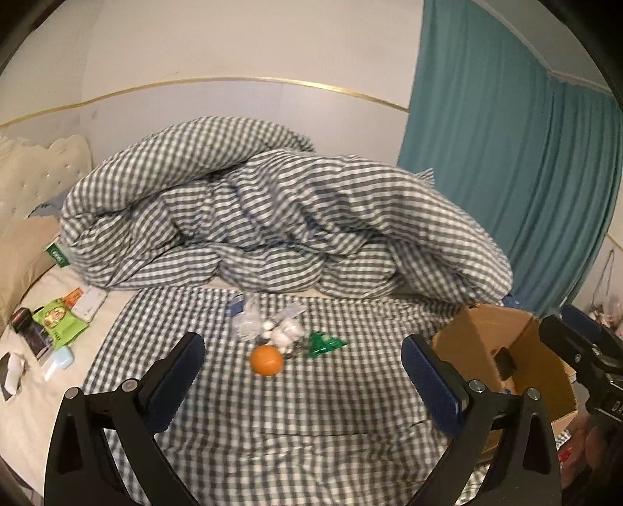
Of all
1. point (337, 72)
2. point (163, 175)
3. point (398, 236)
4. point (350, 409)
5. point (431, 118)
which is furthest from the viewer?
point (431, 118)

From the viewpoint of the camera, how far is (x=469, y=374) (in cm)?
29.4

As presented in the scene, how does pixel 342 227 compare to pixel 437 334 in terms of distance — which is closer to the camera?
pixel 437 334

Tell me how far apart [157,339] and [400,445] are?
483 millimetres

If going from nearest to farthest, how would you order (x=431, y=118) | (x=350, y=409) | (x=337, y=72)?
1. (x=350, y=409)
2. (x=337, y=72)
3. (x=431, y=118)

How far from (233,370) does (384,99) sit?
1414 mm

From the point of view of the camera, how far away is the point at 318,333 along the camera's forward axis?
1.432 ft

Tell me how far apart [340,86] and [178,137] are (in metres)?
1.03

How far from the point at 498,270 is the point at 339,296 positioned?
38.7 centimetres

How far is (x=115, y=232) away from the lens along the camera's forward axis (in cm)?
39.3

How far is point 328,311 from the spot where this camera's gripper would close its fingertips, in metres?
0.42

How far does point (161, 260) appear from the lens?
494 millimetres

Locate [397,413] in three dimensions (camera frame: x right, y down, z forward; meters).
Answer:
(0.167, 0.258, 0.341)

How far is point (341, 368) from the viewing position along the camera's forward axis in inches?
16.57

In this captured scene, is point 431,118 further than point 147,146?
Yes

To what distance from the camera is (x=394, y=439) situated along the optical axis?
297mm

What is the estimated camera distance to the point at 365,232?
531mm

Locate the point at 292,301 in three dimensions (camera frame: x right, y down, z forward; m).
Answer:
(-0.024, 0.079, 0.548)

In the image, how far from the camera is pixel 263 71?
0.92m

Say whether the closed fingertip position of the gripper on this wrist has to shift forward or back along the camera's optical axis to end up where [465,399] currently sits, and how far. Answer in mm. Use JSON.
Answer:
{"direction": "back", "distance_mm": 74}

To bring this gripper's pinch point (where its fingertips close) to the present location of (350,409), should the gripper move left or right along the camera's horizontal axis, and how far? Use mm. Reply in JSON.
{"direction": "right", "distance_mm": 81}

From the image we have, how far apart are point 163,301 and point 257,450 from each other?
0.37 metres

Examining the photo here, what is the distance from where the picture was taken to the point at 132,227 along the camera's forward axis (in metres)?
0.44

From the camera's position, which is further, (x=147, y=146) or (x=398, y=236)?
(x=398, y=236)

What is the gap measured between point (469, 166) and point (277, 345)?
1806 millimetres

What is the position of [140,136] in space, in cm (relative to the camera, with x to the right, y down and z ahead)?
(-94.3, -75.8, 101.2)

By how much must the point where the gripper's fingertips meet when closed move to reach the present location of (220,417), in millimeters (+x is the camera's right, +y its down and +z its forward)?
(-126, 196, 171)
